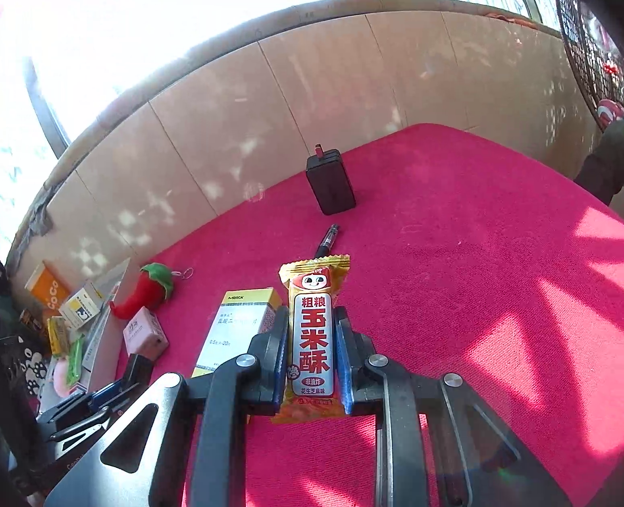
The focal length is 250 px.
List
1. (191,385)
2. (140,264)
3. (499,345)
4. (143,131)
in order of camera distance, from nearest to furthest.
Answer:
(191,385), (499,345), (143,131), (140,264)

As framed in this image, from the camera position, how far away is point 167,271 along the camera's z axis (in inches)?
12.04

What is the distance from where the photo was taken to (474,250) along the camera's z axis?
0.588ft

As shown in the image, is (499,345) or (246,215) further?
(246,215)

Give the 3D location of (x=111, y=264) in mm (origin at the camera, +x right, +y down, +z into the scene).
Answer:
(-434, 24, 407)

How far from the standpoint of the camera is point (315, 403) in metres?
0.08

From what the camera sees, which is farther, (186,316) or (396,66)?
(396,66)

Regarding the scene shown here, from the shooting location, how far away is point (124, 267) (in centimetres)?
37.7

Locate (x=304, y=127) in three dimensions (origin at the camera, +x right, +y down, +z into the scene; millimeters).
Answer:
(-13, -212, 381)

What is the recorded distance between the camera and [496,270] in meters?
0.16

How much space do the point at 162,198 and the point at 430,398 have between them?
0.46 metres

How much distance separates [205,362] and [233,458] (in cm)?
16.0

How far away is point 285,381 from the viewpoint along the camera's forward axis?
0.259 ft

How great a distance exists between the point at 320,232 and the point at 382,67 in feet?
1.11

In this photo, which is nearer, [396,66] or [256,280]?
[256,280]

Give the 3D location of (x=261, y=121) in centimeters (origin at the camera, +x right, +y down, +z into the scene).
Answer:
(-8.1, -21.4, 35.8)

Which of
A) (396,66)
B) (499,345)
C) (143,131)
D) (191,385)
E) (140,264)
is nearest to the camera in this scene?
(191,385)

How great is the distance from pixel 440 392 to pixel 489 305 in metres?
0.12

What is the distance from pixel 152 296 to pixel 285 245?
198 millimetres

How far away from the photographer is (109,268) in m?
0.41

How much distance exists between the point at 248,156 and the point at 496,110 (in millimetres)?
626

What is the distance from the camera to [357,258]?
0.23 m

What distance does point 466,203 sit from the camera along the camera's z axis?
22.0 cm
